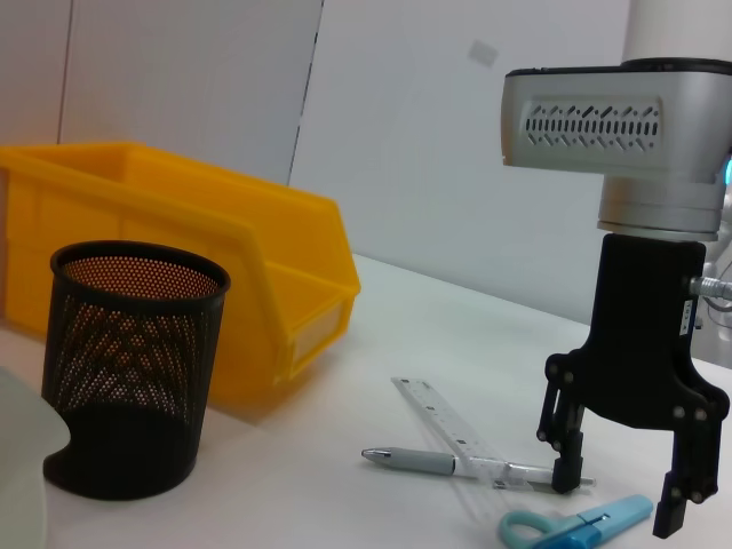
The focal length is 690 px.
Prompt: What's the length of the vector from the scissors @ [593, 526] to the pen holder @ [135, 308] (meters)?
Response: 0.272 meters

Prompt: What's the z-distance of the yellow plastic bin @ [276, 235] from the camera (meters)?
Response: 0.533 meters

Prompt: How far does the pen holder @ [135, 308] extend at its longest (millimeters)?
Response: 129 millimeters

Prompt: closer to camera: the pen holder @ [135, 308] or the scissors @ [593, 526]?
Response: the pen holder

